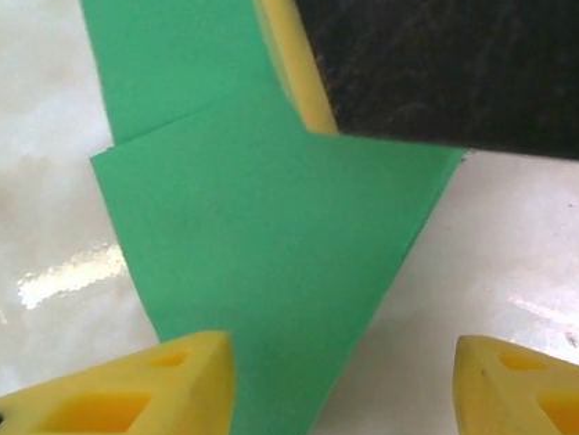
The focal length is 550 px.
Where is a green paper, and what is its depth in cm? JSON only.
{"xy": [269, 232], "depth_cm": 11.4}
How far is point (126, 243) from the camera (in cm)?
11.5
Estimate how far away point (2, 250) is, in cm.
11.6
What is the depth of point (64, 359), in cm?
11.5
